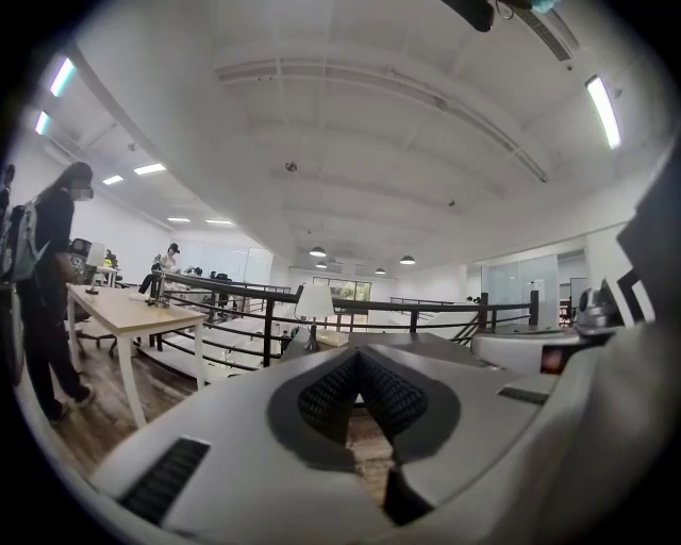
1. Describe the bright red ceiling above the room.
The ceiling is white, not red.
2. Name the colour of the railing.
Black
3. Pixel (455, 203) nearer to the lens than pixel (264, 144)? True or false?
False.
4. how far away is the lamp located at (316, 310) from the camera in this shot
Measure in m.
0.91
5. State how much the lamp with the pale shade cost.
The photo can't show what the lamp cost, so I can't tell.
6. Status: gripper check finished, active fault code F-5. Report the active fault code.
F-5
